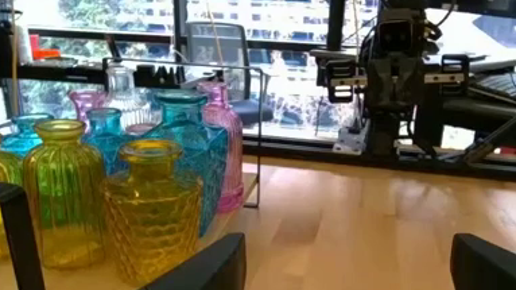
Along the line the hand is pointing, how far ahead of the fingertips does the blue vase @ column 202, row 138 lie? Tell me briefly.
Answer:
It's 260 millimeters.
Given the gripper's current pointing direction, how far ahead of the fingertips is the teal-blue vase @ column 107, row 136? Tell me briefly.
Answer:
About 265 millimeters along the axis.
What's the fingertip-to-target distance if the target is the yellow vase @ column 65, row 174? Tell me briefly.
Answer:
284 millimeters away.
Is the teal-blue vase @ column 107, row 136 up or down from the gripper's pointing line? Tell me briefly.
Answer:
Go down.
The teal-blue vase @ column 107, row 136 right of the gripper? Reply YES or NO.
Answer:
NO.
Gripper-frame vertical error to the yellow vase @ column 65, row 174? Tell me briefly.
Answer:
Move the gripper 54 millimeters down.
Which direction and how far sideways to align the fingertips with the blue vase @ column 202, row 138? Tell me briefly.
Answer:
It's 99 millimeters to the left.
